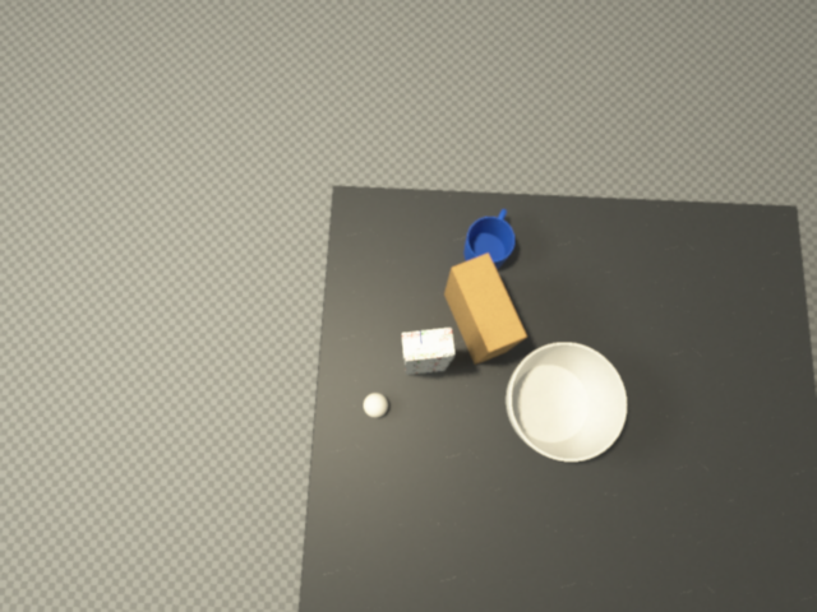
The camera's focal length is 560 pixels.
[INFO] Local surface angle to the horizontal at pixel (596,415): 73 deg
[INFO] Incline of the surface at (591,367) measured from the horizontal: 79 deg
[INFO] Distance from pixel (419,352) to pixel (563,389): 33.0 centimetres
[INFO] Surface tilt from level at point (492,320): 0 deg
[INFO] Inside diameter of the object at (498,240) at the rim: 7.6 centimetres
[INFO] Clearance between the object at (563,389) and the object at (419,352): 9.7 centimetres
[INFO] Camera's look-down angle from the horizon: 78 deg
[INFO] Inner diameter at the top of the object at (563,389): 17.0 centimetres
